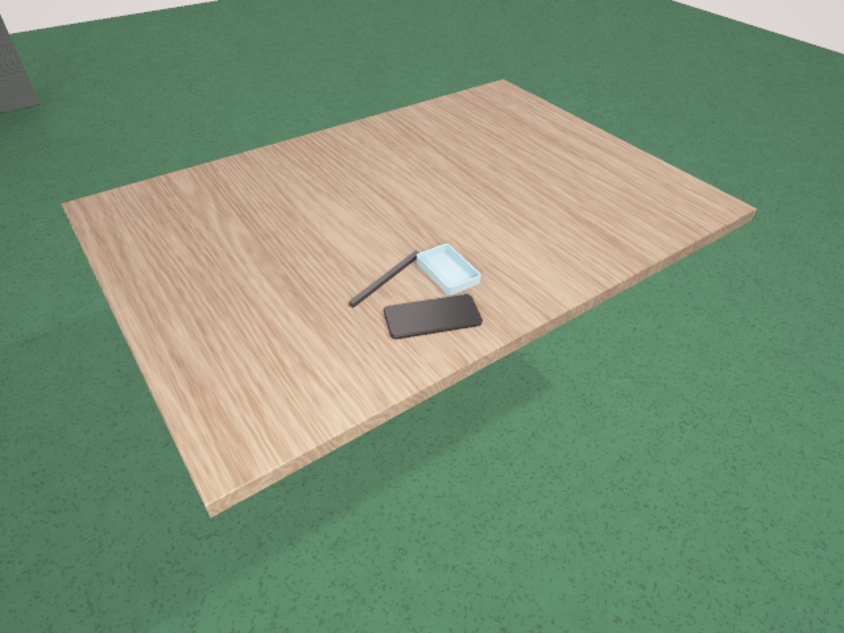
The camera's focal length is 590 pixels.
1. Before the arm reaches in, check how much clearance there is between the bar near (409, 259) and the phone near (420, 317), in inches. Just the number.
1.6
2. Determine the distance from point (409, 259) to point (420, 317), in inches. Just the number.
5.5
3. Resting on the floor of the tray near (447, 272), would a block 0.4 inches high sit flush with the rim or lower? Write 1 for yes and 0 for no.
1
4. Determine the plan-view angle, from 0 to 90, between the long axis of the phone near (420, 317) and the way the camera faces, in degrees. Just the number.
75
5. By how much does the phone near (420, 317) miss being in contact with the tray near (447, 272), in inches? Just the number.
0.4
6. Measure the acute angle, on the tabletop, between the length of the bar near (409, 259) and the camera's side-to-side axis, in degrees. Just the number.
52
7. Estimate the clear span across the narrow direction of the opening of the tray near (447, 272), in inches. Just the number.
2.3
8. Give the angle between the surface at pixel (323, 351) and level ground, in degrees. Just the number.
0
